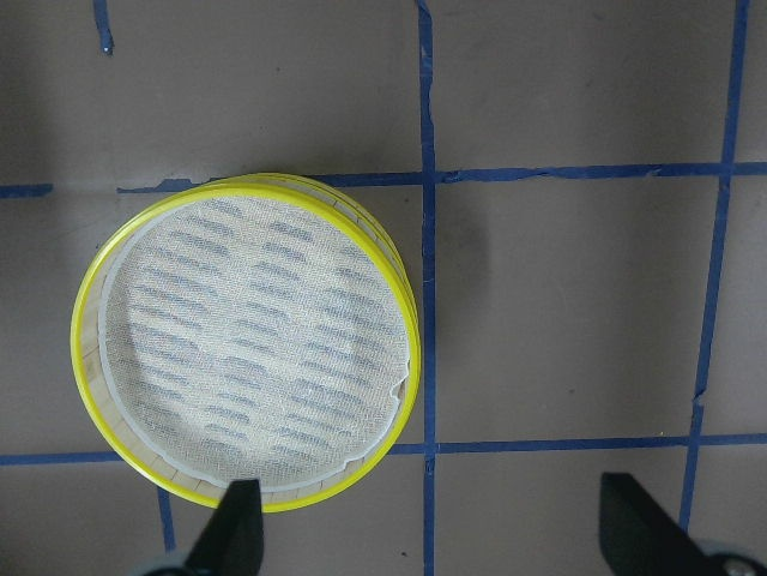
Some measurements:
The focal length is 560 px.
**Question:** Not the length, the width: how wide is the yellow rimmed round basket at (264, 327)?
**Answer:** ~22.5 cm.

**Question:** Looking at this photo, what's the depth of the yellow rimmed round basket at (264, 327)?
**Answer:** ~38.3 cm.

